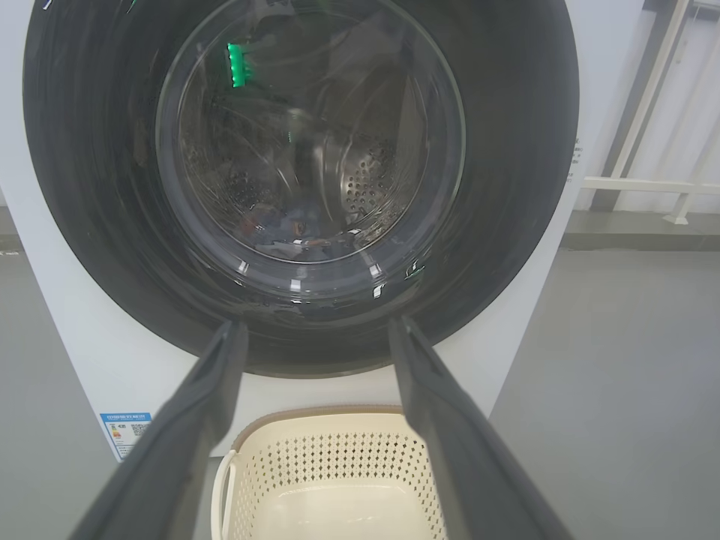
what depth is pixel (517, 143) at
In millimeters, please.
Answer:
367 mm
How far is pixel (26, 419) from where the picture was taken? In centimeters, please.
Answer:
59.0 cm
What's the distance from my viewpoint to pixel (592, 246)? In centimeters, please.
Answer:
147.0 cm
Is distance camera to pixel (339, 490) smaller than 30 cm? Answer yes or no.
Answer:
no
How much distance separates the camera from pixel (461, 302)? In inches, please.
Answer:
17.1 in
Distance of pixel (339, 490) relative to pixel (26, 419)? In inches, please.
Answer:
23.0 in
